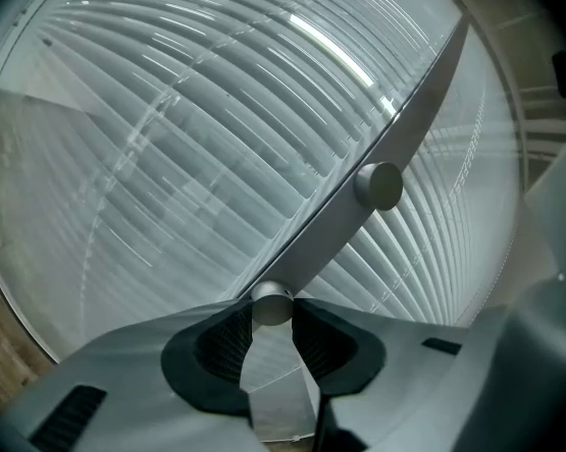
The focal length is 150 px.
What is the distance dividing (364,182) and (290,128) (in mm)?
71

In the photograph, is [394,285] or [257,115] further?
[394,285]

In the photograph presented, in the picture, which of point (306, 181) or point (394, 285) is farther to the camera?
point (394, 285)

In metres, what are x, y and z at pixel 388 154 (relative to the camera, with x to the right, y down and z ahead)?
(0.076, -0.051, 0.094)

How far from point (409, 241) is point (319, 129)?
0.607ft

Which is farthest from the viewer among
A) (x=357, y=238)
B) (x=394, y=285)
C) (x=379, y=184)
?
(x=394, y=285)

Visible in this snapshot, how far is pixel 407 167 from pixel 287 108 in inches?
5.91

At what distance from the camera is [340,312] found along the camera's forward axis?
73mm

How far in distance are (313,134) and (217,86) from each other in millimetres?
86

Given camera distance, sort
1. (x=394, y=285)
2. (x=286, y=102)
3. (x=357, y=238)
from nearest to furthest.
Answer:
(x=286, y=102)
(x=357, y=238)
(x=394, y=285)

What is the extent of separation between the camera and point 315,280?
0.163 metres

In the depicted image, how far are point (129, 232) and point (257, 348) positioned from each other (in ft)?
0.673

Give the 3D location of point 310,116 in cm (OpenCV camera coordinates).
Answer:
(2.4, -9.0, 11.0)

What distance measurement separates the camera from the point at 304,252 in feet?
0.334

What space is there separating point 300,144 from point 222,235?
98 millimetres

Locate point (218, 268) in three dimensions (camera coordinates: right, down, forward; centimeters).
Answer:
(-5.7, 3.8, 12.8)

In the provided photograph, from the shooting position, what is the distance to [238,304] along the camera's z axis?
0.279 feet

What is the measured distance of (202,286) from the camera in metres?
0.128

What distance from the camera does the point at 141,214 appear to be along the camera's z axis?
0.100 meters

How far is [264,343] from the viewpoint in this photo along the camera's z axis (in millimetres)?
173

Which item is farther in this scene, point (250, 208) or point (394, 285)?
point (394, 285)

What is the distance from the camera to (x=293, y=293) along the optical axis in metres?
0.108

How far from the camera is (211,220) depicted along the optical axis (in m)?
0.116
